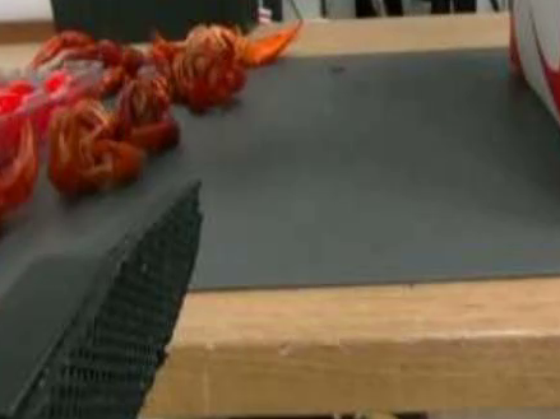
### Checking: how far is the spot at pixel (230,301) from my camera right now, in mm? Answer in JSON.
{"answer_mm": 231}

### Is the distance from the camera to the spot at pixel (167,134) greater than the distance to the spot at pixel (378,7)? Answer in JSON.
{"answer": false}

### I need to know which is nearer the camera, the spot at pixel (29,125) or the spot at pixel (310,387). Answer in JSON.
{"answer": "spot at pixel (310,387)"}

